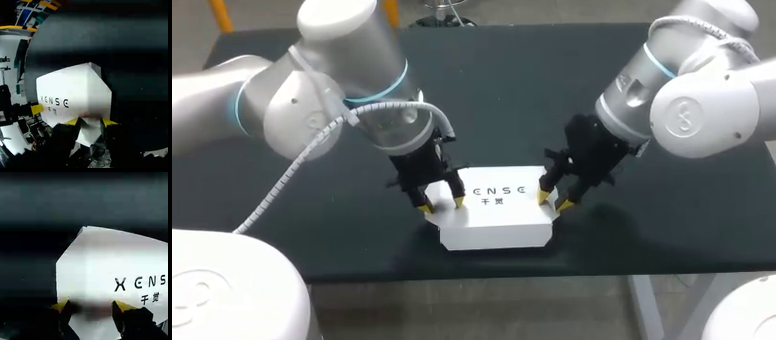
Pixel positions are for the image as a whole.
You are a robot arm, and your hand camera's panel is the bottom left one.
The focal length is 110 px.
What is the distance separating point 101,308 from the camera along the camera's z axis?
10.5 centimetres

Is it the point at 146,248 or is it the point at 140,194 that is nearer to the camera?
the point at 146,248

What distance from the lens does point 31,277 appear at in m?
0.129

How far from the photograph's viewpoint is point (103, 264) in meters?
0.109

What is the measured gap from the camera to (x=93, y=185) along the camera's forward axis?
159 mm

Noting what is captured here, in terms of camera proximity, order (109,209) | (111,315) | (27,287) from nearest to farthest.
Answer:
(111,315) → (27,287) → (109,209)

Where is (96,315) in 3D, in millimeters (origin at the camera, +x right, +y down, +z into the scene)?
(13, 67, 104)

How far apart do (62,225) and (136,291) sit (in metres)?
0.132

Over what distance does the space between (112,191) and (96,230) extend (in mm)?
116

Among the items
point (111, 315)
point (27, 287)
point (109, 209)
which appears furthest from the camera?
point (109, 209)

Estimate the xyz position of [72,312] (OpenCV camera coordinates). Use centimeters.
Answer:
(-1.4, 6.4, 10.5)

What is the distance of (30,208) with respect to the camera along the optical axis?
136 mm

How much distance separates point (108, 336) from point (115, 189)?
0.810 ft

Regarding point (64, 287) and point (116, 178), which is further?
point (116, 178)

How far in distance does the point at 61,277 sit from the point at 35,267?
4.7cm

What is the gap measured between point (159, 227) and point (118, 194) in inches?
4.53

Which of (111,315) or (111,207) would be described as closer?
(111,315)

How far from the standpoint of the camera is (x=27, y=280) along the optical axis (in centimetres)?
12.8

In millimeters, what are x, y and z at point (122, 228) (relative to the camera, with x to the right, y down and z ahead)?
(63, -47, 161)

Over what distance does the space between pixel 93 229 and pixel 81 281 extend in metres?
0.056

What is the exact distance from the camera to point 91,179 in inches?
6.30

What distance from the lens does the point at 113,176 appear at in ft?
0.561

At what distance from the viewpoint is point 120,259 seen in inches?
4.41
